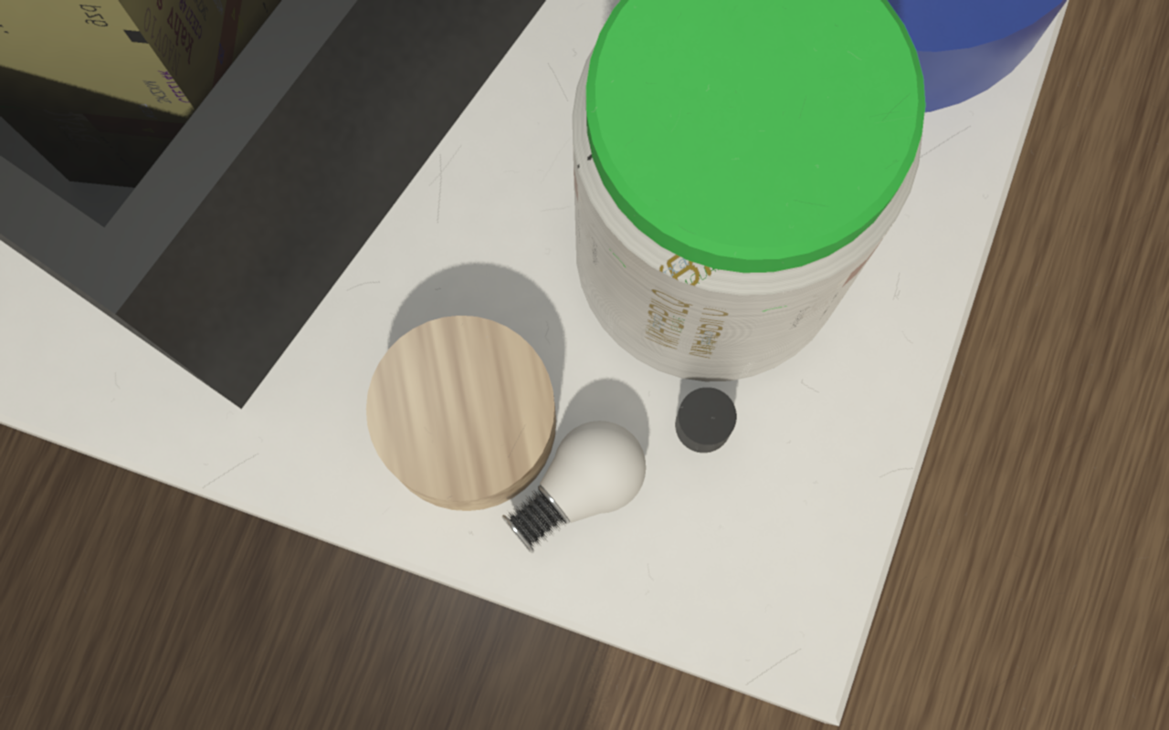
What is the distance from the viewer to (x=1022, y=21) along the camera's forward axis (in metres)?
0.413

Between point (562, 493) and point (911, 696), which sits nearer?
point (562, 493)

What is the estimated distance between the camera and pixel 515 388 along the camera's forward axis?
41.6cm

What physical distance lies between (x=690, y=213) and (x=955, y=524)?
3.479ft

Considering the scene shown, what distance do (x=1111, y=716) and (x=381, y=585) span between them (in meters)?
0.632

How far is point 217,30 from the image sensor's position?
390 millimetres

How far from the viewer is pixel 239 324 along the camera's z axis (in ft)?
1.301

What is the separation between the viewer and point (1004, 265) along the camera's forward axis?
1368mm

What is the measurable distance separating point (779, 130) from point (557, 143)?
144 mm

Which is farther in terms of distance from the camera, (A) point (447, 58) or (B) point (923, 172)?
(B) point (923, 172)

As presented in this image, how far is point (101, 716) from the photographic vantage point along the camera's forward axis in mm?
1292

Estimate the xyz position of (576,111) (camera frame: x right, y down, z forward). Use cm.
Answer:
(-0.2, -5.7, 34.4)

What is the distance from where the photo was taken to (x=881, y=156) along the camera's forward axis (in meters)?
0.321

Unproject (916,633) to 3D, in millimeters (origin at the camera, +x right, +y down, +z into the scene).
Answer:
(284, 230, 1303)

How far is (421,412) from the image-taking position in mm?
415

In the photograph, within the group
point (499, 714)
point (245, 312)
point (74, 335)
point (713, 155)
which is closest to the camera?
point (713, 155)

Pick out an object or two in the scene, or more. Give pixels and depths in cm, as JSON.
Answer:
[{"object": "cap", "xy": [705, 420], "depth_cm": 42.4}, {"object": "bulb", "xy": [583, 481], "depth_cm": 41.3}]

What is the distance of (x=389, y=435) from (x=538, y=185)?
0.303 ft
